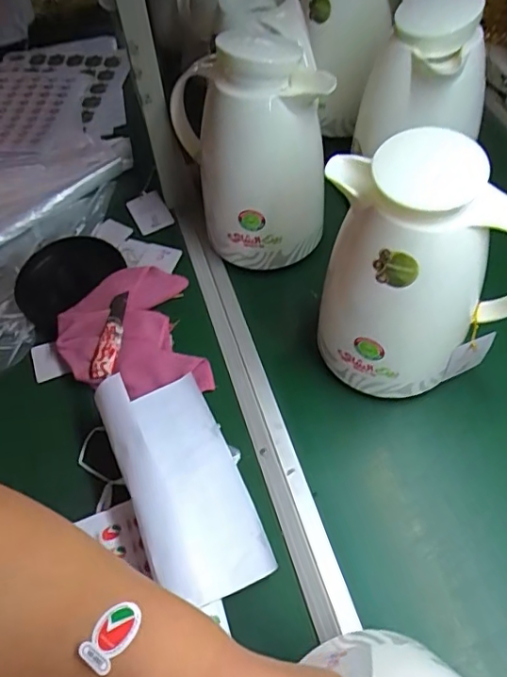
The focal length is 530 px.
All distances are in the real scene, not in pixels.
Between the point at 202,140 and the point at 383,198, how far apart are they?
299 mm

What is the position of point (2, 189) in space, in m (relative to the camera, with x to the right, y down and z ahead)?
(-0.361, -0.215, 0.764)

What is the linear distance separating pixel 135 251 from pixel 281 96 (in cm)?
28.5

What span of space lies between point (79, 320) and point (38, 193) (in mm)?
251

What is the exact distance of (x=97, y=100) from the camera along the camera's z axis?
939 millimetres

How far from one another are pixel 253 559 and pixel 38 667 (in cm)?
27.8

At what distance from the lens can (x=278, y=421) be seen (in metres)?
0.580

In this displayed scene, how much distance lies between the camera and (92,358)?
61.4 centimetres

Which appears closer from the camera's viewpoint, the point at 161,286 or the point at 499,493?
the point at 499,493

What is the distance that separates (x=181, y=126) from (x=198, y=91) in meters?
0.048

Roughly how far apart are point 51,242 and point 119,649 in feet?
1.901

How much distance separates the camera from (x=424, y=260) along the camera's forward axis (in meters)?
0.452

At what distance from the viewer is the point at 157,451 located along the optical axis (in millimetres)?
574

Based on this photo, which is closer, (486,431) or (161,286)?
(486,431)

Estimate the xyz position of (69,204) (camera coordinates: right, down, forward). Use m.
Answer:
(-0.268, -0.196, 0.774)

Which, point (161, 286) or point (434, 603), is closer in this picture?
point (434, 603)

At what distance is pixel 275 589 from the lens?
49.5 centimetres

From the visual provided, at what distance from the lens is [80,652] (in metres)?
0.242

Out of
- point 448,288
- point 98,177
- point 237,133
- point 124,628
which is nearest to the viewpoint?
point 124,628

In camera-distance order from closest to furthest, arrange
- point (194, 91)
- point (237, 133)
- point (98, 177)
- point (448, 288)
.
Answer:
point (448, 288)
point (237, 133)
point (194, 91)
point (98, 177)

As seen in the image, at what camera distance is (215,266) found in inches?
27.37

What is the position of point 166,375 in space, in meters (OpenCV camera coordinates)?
(-0.102, 0.043, 0.621)

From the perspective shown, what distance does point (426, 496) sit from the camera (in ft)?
1.759
